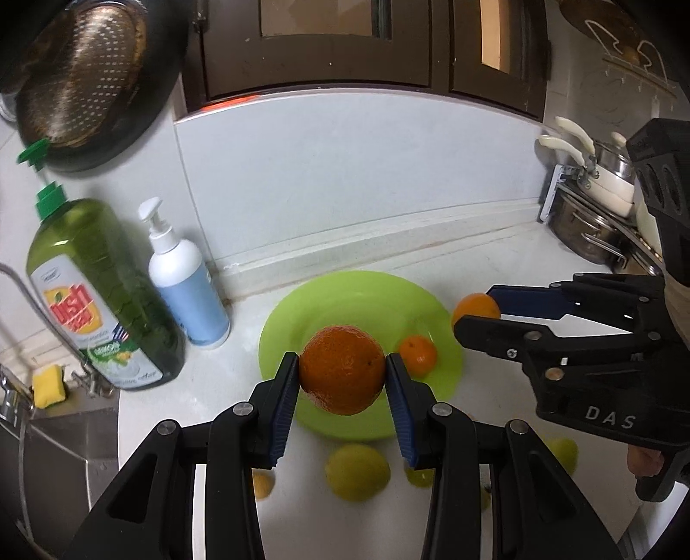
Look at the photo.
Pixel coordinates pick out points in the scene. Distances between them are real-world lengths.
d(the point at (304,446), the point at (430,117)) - 16.7 inches
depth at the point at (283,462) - 7.9 inches
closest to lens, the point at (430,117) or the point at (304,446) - the point at (304,446)
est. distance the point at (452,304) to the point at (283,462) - 11.0 inches
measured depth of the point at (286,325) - 11.8 inches
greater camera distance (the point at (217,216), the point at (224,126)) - the point at (217,216)
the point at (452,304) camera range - 13.3 inches
